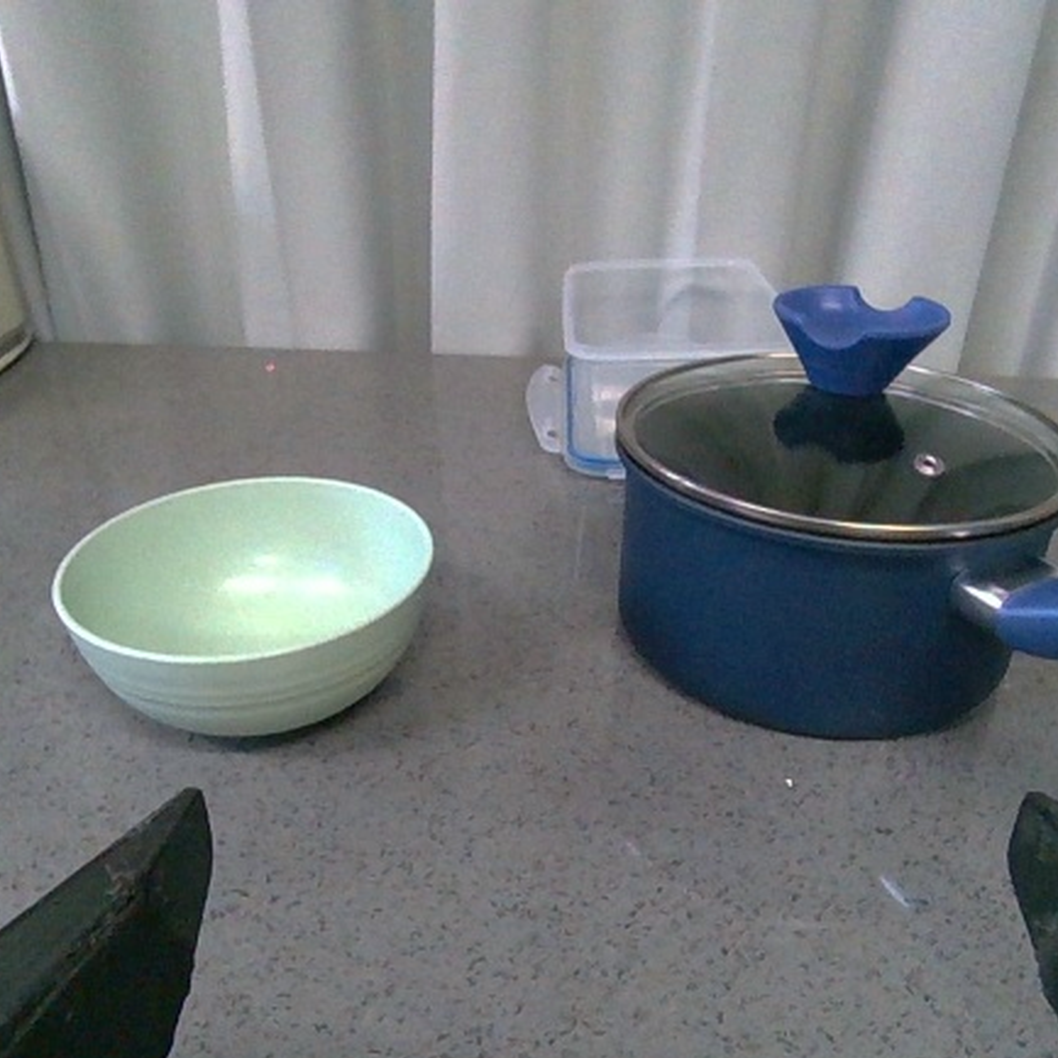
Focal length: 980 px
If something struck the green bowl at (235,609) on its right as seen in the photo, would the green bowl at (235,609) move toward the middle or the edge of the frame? the edge
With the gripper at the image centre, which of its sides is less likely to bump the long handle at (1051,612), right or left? left
